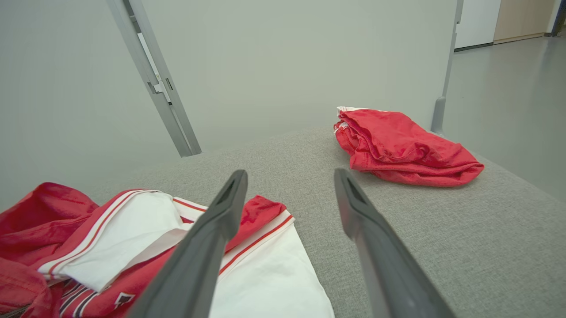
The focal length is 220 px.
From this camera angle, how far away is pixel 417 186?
0.271 m

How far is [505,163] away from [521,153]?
0.201 m

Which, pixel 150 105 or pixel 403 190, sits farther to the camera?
pixel 150 105

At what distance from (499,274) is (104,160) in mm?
969

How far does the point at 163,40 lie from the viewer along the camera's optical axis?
60.8 centimetres

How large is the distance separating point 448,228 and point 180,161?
17.70 inches

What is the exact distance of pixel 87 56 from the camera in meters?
0.590

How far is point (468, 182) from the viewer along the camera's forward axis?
0.834 feet

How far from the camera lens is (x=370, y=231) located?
7.6cm

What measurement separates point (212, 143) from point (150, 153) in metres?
0.213

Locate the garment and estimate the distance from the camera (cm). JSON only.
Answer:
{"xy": [110, 229], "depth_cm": 23.8}

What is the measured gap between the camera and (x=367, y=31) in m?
0.685

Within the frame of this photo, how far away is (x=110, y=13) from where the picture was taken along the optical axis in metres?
0.556

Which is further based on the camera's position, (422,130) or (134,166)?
(134,166)

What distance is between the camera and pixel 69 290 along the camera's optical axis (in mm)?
193

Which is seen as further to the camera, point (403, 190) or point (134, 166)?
point (134, 166)

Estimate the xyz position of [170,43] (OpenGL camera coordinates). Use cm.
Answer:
(-31.9, 32.5, -61.4)

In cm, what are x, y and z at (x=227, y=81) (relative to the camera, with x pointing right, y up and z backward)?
(-17.1, 23.9, -68.6)
